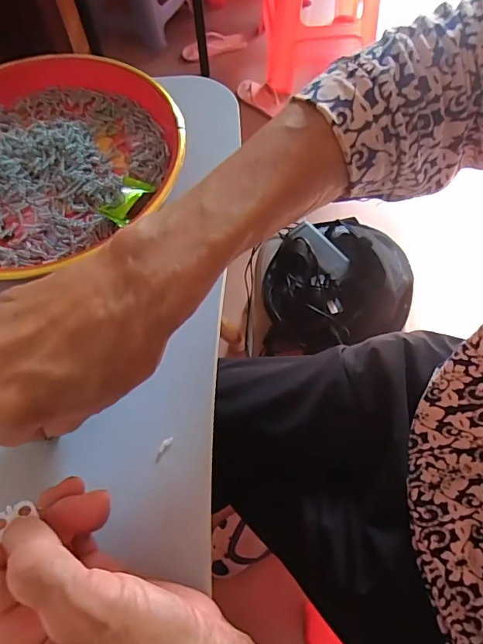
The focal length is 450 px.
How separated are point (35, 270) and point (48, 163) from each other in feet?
0.383

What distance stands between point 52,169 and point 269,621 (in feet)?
2.616

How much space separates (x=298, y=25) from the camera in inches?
56.16

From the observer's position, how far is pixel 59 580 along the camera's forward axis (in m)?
0.167

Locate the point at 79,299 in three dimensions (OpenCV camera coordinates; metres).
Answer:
(-0.072, -0.010, 0.199)

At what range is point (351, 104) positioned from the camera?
0.224 metres

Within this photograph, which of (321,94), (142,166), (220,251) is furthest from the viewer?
(142,166)

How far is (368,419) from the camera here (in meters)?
0.396

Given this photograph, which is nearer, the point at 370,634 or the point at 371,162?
the point at 371,162

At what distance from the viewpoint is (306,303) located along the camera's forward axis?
27.88 inches

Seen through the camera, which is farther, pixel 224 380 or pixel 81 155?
pixel 224 380

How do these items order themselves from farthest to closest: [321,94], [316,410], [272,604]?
[272,604] → [316,410] → [321,94]

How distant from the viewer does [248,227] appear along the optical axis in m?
0.209

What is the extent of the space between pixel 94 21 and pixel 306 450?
68.25 inches

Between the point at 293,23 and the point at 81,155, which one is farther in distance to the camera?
the point at 293,23

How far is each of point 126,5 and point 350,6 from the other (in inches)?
34.37

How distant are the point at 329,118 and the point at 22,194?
9.77 inches

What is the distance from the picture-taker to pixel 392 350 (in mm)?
406

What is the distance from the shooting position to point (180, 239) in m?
0.208

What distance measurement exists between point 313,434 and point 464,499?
13.5 cm

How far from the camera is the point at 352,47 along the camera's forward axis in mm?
1506

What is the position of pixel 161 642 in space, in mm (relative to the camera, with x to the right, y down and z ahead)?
(-29, 117, 165)

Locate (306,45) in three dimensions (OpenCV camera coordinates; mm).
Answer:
(212, -896, 1455)
